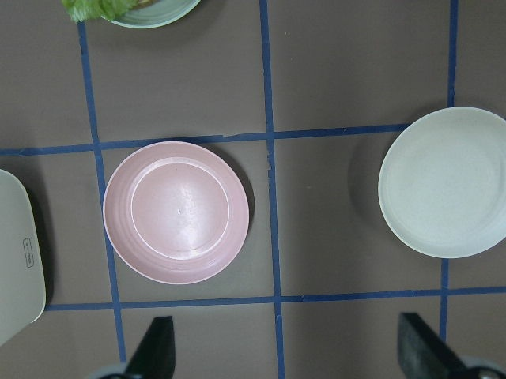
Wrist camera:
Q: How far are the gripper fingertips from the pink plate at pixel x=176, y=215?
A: Estimated at 0.389 m.
